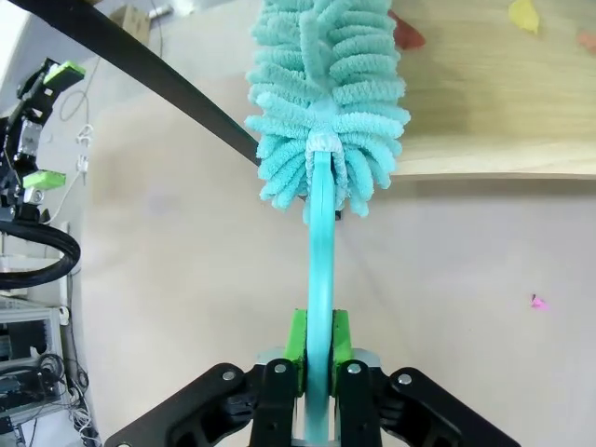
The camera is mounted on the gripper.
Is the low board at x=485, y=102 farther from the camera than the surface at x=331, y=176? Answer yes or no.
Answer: yes
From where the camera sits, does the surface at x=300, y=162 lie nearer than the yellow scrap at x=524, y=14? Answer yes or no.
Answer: yes
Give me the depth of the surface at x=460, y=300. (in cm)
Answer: Its depth is about 32.3 centimetres.
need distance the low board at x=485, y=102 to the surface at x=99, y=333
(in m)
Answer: I get 0.563 metres.
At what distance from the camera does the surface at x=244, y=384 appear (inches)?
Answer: Around 3.9 inches.
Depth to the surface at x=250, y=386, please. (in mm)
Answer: 101 millimetres, roughly.
